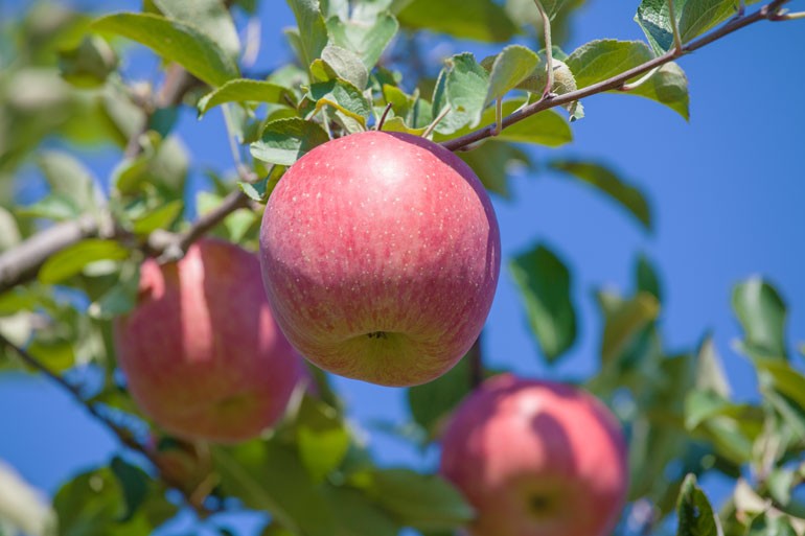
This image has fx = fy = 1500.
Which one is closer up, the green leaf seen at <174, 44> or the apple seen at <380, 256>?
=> The apple sits closer.
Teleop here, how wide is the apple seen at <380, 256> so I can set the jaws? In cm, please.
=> Close to 8.6 centimeters.
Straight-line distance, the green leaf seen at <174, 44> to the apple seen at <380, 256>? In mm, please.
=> Around 153 millimeters, point to point.
